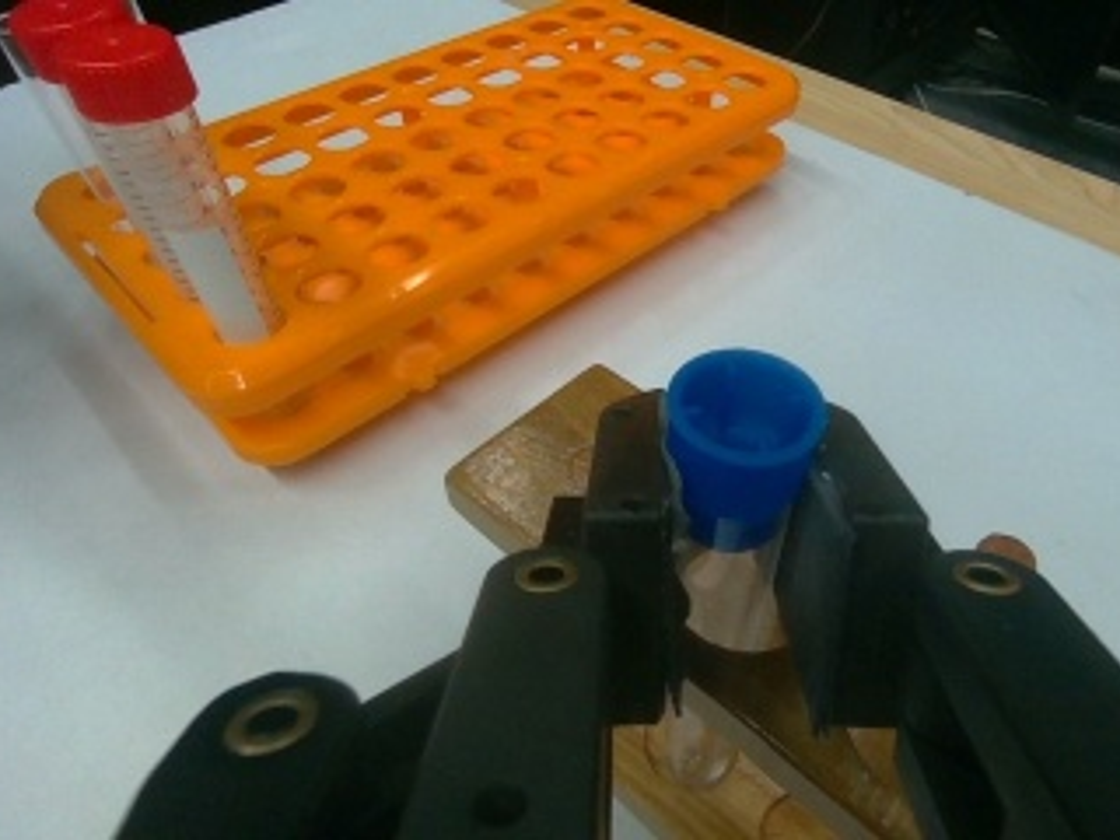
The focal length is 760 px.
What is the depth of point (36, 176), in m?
0.33
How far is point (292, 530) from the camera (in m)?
0.21
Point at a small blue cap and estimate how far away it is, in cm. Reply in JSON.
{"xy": [747, 411], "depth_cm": 7.8}
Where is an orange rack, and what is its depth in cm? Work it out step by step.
Location: (470, 176)
Endpoints: (134, 335), (796, 97)
Span in the image = √((796 - 134)² + (335 - 97)²) = 703 px
True span ≈ 23.6 cm
Depth = focal length · true span / span in the image = 760 · 23.6 / 703 = 25.5 cm
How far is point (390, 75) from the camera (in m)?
0.29
